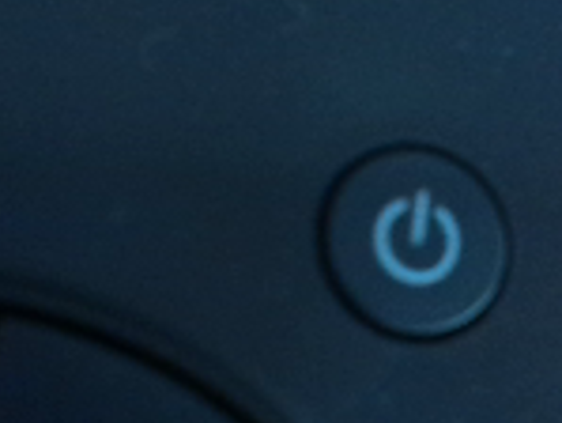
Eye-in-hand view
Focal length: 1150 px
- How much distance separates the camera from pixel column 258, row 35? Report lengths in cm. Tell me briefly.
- In camera coordinates, pixel column 258, row 35 has a depth of 7 centimetres.
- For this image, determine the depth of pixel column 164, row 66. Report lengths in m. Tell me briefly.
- Pixel column 164, row 66 sits 0.07 metres from the camera.
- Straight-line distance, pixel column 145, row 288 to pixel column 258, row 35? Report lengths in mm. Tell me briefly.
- From pixel column 145, row 288 to pixel column 258, row 35 it is 18 millimetres.
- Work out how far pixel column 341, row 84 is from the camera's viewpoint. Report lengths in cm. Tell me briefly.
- In camera coordinates, pixel column 341, row 84 has a depth of 7 centimetres.
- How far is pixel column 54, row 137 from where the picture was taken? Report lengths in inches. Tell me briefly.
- Measured from the camera, pixel column 54, row 137 is 3 inches away.
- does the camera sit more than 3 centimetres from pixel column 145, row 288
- Yes
